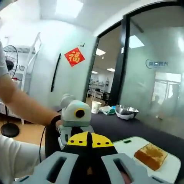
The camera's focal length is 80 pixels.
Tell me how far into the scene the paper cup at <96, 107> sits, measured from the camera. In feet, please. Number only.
2

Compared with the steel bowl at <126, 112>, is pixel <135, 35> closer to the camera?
no

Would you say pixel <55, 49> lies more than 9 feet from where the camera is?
no

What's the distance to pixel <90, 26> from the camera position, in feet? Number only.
5

